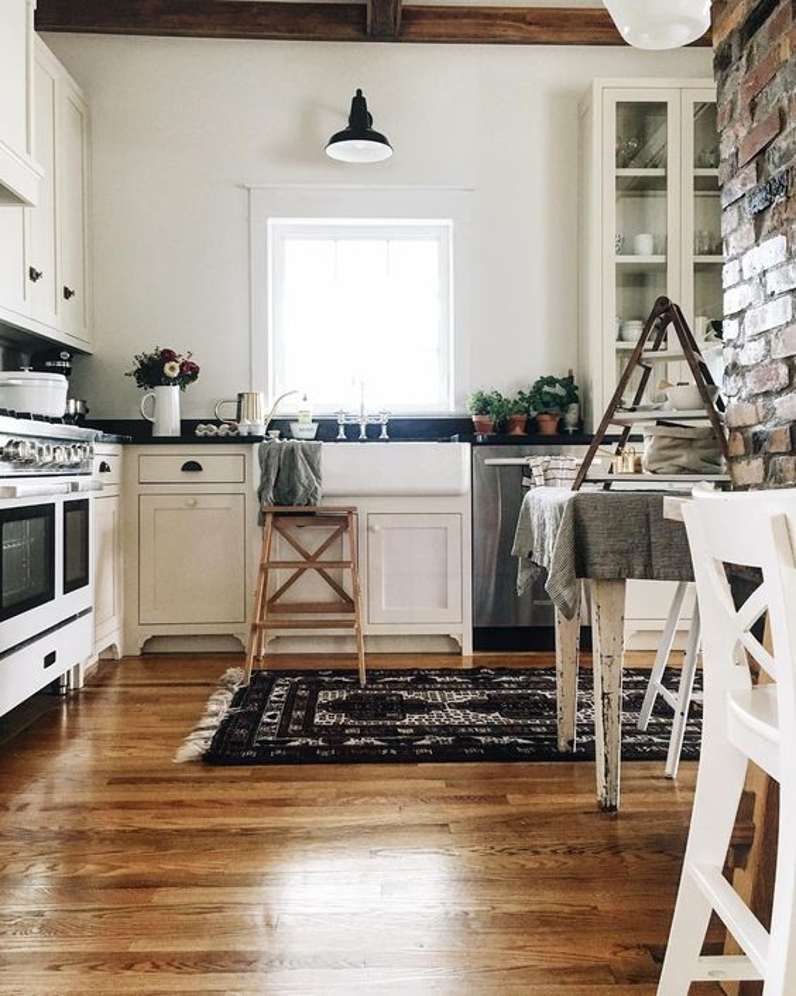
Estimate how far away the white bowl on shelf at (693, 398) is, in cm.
208.4
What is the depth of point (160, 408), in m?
4.043
